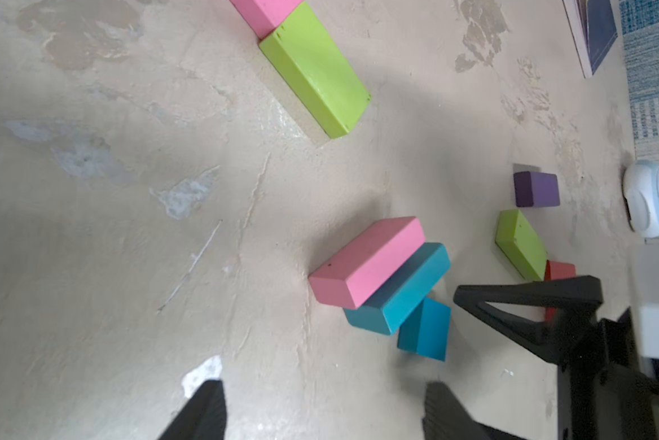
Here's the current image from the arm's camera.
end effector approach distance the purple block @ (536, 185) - 231 mm
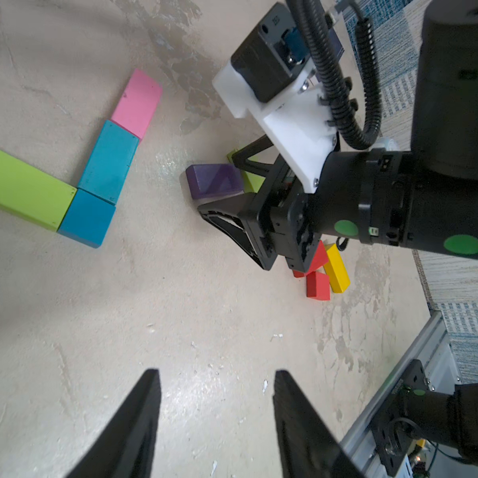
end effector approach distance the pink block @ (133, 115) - 182 mm
